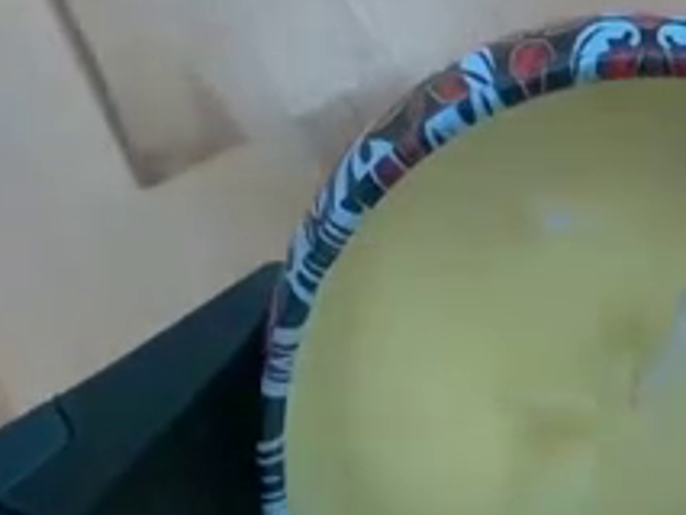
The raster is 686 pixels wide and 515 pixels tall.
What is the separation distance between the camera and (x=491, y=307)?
0.279 feet

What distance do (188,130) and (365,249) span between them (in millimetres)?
75

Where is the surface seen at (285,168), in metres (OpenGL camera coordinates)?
(-0.008, 0.013, -0.151)

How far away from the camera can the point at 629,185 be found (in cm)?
8.0

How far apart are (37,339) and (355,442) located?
8.8 cm

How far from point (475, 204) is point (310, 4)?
2.84 inches

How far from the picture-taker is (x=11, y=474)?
2.78 inches

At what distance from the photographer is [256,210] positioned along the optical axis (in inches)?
6.03

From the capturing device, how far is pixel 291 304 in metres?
0.082

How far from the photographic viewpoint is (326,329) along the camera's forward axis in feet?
0.277

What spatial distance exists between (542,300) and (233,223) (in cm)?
7.7

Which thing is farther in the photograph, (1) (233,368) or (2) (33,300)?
(2) (33,300)

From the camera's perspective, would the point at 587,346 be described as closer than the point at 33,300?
Yes

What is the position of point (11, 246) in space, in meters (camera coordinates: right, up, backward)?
(-0.046, 0.002, -0.161)

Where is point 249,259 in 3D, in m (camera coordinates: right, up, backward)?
(-0.012, 0.000, -0.155)

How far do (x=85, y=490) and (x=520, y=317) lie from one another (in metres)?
0.035

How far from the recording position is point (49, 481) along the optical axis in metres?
0.069

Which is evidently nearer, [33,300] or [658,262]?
[658,262]

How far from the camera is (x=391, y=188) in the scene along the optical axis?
0.265ft

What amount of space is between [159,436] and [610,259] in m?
0.036

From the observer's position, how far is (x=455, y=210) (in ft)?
0.270
